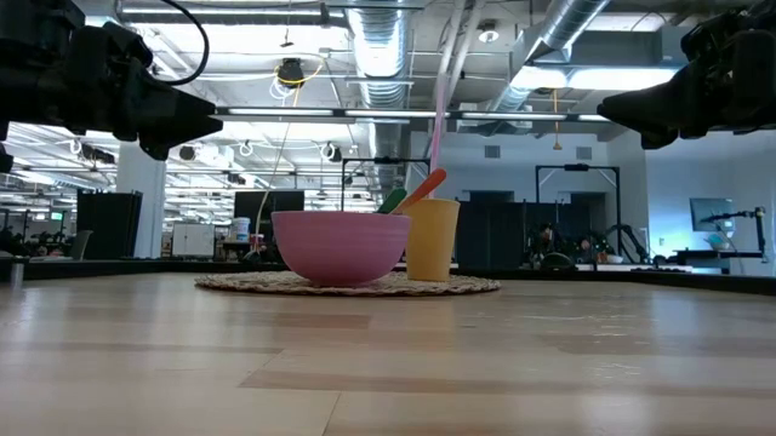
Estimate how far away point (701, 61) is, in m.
0.402
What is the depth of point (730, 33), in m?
0.361
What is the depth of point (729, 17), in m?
0.362
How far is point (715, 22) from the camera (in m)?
0.373
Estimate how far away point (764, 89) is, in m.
0.305
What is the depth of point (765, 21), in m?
0.348
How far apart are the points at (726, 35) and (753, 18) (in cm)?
2.0
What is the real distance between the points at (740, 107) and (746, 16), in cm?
10.9
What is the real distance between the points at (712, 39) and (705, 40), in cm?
1.1
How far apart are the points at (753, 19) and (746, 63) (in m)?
0.082
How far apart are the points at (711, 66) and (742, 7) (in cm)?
5.1
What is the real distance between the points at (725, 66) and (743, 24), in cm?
3.5
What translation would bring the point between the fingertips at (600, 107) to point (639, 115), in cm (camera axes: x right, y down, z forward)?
2.4, 1.6, -2.7
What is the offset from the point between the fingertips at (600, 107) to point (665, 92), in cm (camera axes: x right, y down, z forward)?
4.4, -0.5, -3.4
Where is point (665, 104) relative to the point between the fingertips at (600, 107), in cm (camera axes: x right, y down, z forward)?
4.4, 0.7, -3.3
